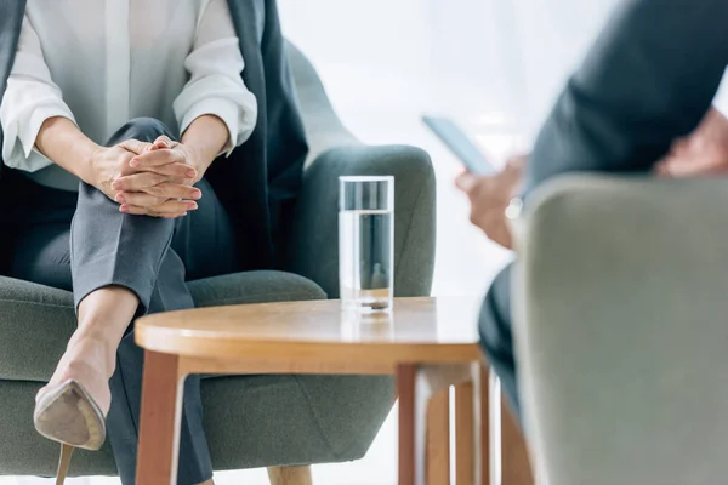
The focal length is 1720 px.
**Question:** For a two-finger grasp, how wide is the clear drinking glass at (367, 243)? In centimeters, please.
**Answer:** Edge to edge, the clear drinking glass at (367, 243) spans 6 centimeters.

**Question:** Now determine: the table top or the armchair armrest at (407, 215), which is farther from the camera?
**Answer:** For the table top versus the armchair armrest at (407, 215), the deeper object is the armchair armrest.

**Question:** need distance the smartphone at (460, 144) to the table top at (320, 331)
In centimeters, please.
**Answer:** The smartphone at (460, 144) and the table top at (320, 331) are 24 centimeters apart.

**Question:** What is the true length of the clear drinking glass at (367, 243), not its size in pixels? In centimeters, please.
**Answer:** The actual length of the clear drinking glass at (367, 243) is close to 16 centimeters.

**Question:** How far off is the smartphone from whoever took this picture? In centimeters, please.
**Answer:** Looking through the camera, the smartphone is about 169 centimeters away.

